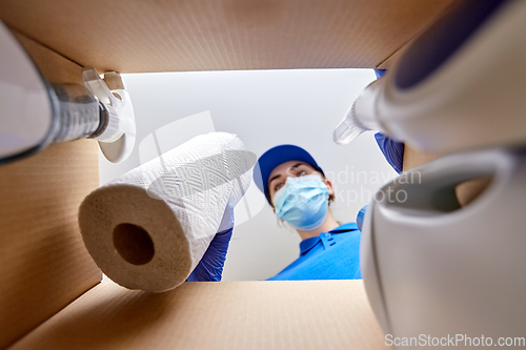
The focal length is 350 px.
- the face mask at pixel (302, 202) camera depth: 815 millimetres
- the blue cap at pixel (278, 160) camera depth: 990 millimetres
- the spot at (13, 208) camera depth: 389 millimetres
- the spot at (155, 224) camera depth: 416 millimetres
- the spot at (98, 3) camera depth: 348 millimetres
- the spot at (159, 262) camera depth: 430 millimetres
